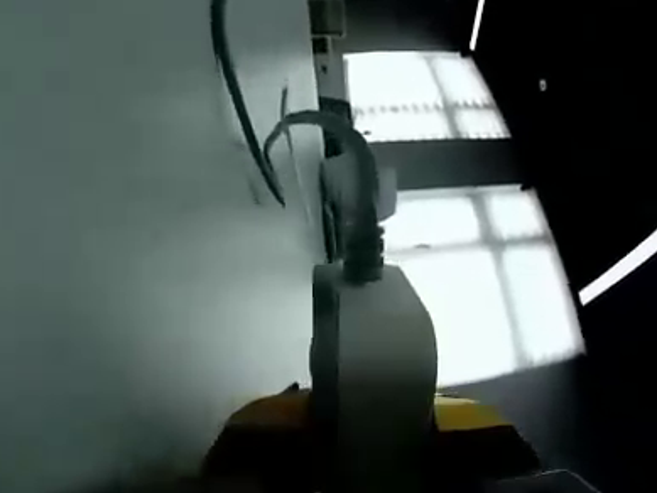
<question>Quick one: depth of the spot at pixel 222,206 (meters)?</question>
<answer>around 0.20 m</answer>
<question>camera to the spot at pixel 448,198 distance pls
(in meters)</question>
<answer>around 3.10 m</answer>
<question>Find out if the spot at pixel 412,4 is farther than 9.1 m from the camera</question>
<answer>no</answer>
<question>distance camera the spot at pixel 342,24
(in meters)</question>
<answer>around 2.69 m</answer>
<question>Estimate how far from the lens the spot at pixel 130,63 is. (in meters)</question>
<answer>around 0.10 m</answer>
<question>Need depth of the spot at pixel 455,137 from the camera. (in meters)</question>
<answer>around 3.43 m</answer>
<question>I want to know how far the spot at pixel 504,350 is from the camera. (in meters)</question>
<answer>around 2.47 m</answer>
